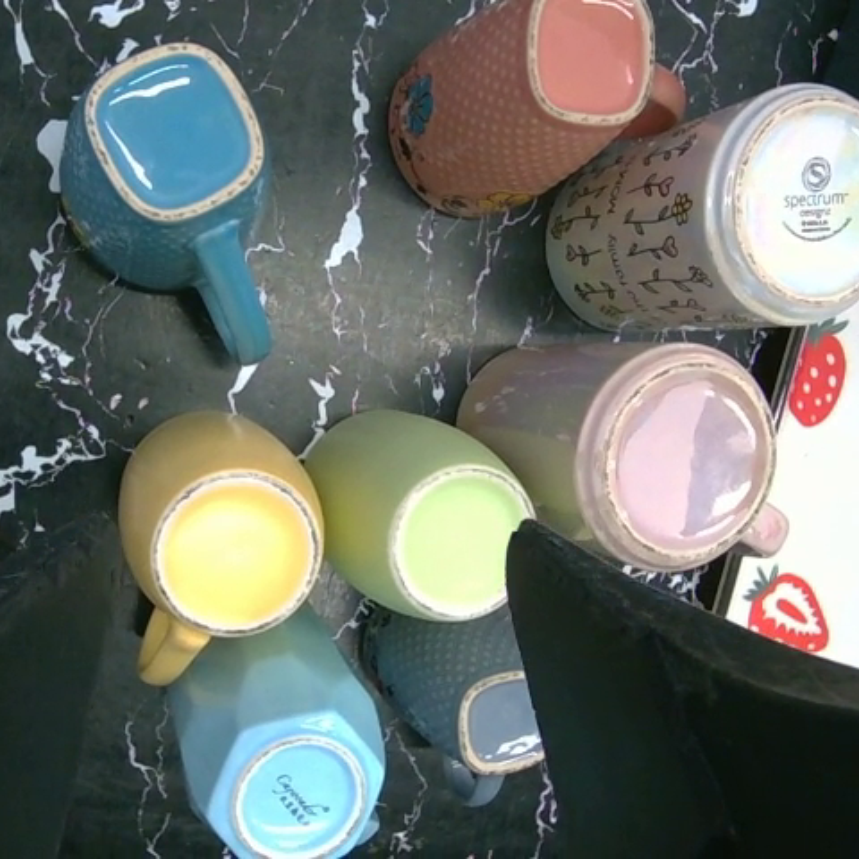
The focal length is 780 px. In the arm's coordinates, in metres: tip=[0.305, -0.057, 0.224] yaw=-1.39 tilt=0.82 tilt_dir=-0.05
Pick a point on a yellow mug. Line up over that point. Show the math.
Yellow mug: pixel (222, 528)
Where the gripper would land: (235, 462)
Offset right in the image ≈ -0.005 m
Offset up in the image ≈ -0.021 m
Image right, in the arm's axes = (cos(yaw), sin(yaw)) = (cos(-1.39), sin(-1.39)) = (0.180, -0.984)
Image up, in the arm's axes = (-sin(yaw), cos(yaw)) = (0.984, 0.180)
Move = offset right × image right + offset up × image up = -0.005 × (0.180, -0.984) + (-0.021) × (0.984, 0.180) = (-0.022, 0.001) m
Target = tip + move = (0.305, -0.057) + (-0.022, 0.001) = (0.283, -0.056) m
Length of the move = √((-0.022)² + 0.001²) = 0.022 m
Lined up before moving (within 0.02 m)? 0.022 ≥ 0.02, so no
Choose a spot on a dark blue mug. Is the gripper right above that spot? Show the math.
Dark blue mug: pixel (444, 666)
Where the gripper would land: (235, 462)
Offset right in the image ≈ 0.087 m
Offset up in the image ≈ -0.089 m
Image right, in the arm's axes = (cos(yaw), sin(yaw)) = (cos(-1.39), sin(-1.39)) = (0.180, -0.984)
Image up, in the arm's axes = (-sin(yaw), cos(yaw)) = (0.984, 0.180)
Move = offset right × image right + offset up × image up = 0.087 × (0.180, -0.984) + (-0.089) × (0.984, 0.180) = (-0.072, -0.102) m
Target = tip + move = (0.305, -0.057) + (-0.072, -0.102) = (0.233, -0.159) m
Length of the move = √((-0.072)² + (-0.102)²) = 0.125 m
Lined up (within 0.02 m)? 0.125 ≥ 0.02, so no
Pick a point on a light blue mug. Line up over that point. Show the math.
Light blue mug: pixel (271, 705)
Where the gripper would land: (235, 462)
Offset right in the image ≈ 0.011 m
Offset up in the image ≈ -0.084 m
Image right, in the arm's axes = (cos(yaw), sin(yaw)) = (cos(-1.39), sin(-1.39)) = (0.180, -0.984)
Image up, in the arm's axes = (-sin(yaw), cos(yaw)) = (0.984, 0.180)
Move = offset right × image right + offset up × image up = 0.011 × (0.180, -0.984) + (-0.084) × (0.984, 0.180) = (-0.081, -0.026) m
Target = tip + move = (0.305, -0.057) + (-0.081, -0.026) = (0.224, -0.083) m
Length of the move = √((-0.081)² + (-0.026)²) = 0.085 m
Lined up before moving (within 0.02 m)? 0.085 ≥ 0.02, so no
